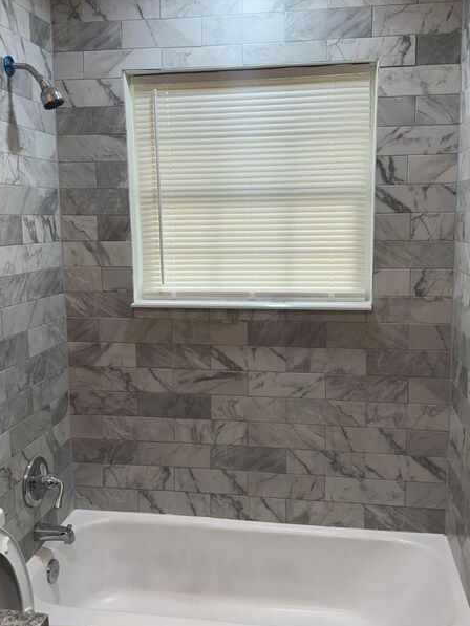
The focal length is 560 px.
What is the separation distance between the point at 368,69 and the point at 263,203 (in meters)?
0.67

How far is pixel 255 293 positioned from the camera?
7.87ft

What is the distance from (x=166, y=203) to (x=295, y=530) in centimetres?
150

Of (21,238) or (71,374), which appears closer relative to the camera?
(21,238)

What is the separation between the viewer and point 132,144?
238 centimetres

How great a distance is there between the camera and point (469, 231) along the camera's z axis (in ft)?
6.31

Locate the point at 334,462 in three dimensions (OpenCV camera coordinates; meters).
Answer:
(0.42, 0.63, 2.38)

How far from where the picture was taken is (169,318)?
2.41 m

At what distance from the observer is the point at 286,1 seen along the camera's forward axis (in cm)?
211

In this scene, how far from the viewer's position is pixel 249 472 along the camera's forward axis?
245 centimetres

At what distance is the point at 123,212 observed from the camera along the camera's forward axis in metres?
2.37

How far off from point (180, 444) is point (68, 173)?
127 cm

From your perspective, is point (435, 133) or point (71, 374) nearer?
point (435, 133)

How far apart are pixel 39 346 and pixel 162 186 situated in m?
0.84

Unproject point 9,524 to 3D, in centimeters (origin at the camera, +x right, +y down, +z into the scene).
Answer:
(-81, 76, 206)

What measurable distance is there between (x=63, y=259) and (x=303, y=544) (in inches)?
62.8

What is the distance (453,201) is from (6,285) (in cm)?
170

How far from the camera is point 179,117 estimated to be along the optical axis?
234cm

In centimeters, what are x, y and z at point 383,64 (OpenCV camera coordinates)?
(57, -96, 210)

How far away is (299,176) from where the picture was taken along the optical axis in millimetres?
2281
